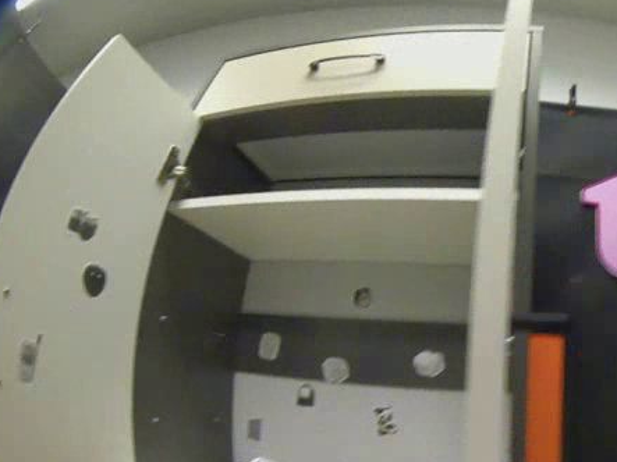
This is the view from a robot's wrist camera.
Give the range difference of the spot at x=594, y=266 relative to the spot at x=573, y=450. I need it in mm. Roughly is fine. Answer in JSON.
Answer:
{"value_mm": 150}
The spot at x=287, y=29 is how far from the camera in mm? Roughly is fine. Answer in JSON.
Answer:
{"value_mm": 2402}
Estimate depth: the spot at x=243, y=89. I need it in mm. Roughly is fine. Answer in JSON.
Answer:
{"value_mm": 724}
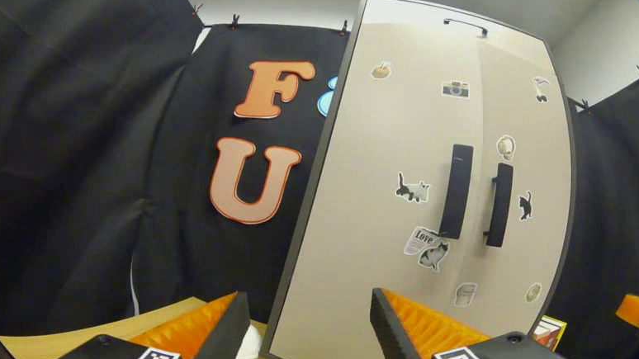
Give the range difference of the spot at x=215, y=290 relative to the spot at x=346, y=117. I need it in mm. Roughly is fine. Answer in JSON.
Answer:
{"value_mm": 426}
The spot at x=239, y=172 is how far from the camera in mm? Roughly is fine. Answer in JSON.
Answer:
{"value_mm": 939}
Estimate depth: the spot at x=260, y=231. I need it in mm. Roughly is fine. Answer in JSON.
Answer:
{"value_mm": 912}
